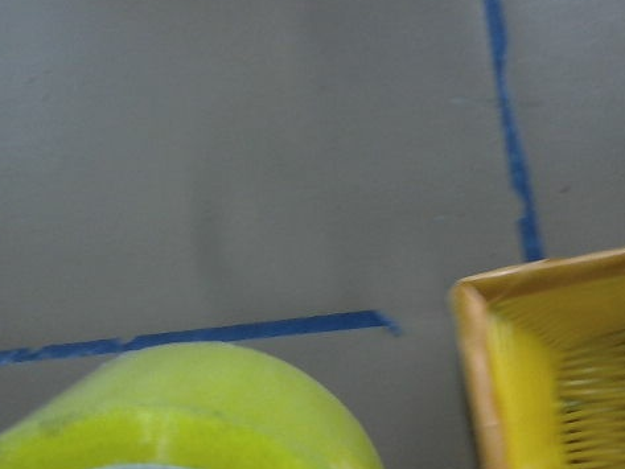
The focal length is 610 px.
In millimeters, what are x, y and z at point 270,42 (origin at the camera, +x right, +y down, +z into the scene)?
(-27, -125, 400)

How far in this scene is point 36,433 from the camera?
105 mm

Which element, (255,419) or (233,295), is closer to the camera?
(255,419)

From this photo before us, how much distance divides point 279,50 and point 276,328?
178 millimetres

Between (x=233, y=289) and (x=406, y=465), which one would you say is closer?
(x=406, y=465)

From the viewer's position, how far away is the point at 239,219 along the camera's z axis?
39.3cm

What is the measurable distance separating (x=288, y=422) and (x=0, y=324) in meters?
0.410

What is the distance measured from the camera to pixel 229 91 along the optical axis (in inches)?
16.02

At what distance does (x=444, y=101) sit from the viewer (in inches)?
13.94

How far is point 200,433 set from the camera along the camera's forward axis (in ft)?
0.346

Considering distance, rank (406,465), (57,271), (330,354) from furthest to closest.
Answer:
(57,271)
(330,354)
(406,465)

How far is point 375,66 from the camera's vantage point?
1.219 feet

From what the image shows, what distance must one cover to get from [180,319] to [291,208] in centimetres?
10.5

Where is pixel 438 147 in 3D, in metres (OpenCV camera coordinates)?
(0.072, -0.050, 0.352)

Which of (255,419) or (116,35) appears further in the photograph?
(116,35)

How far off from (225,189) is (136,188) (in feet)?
0.228

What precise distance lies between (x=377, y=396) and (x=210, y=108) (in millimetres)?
215

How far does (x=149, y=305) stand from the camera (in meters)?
0.410

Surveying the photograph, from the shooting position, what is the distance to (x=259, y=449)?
106 millimetres

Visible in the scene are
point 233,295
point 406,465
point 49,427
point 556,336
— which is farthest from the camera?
point 233,295

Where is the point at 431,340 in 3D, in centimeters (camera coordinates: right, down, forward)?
(6.7, 5.9, 34.1)

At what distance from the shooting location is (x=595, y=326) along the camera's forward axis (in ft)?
0.958

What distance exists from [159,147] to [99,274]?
0.321 feet
